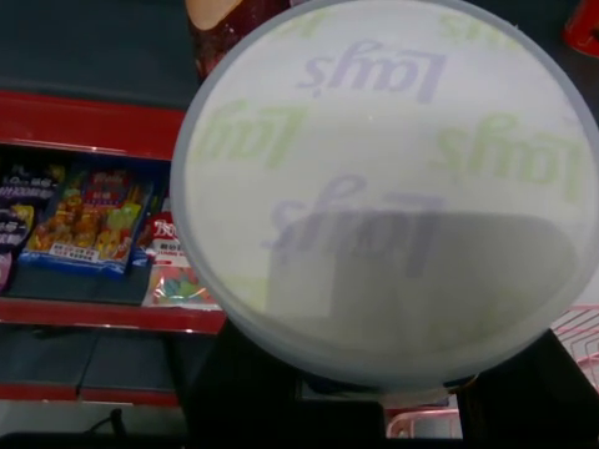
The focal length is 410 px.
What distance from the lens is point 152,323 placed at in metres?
0.700

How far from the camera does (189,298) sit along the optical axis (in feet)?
2.245

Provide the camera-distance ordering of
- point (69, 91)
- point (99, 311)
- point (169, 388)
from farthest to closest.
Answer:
1. point (169, 388)
2. point (99, 311)
3. point (69, 91)

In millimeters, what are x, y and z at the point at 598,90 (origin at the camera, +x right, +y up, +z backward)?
(316, 142, -405)

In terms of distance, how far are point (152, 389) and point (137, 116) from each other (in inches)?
33.03

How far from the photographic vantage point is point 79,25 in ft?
1.274

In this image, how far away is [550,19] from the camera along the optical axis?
0.480 m

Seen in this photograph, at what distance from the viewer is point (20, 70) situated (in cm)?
34.7

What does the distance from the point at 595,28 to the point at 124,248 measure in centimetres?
72.5

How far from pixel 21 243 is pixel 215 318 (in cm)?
34.3

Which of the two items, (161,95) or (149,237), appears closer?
(161,95)

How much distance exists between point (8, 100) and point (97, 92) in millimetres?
66

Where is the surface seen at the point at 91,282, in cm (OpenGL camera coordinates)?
(-33.4, -9.5, -69.8)

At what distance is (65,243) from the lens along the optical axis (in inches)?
27.75

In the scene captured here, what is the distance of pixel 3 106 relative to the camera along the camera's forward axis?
33.9 cm

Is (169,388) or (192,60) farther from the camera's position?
(169,388)

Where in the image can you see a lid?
(389, 187)

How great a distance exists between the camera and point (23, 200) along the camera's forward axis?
30.17 inches
